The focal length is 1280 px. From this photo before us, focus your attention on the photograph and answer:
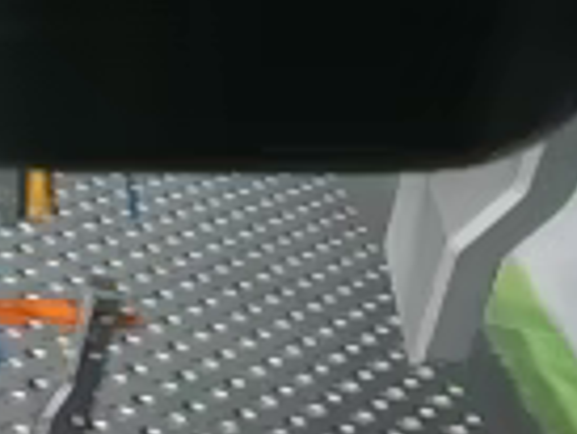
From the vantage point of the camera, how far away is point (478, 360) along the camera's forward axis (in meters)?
0.579

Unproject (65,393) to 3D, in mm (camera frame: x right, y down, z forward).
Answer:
(-35, 28, 202)

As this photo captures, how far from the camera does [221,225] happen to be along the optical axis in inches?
24.52

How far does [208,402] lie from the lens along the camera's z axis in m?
0.481

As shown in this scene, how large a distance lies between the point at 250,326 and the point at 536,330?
6.17 inches

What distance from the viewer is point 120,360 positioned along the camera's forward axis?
19.20 inches

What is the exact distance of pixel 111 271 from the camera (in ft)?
1.801

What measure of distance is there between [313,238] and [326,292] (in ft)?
0.180

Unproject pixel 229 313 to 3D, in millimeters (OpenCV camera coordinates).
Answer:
(-25, 42, 550)

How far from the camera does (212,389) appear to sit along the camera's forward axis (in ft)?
1.613

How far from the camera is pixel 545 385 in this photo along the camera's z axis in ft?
1.908

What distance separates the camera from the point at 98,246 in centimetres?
56.6

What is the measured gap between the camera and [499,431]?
1.742 feet

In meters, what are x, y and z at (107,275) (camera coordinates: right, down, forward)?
(-0.077, 0.025, 0.545)
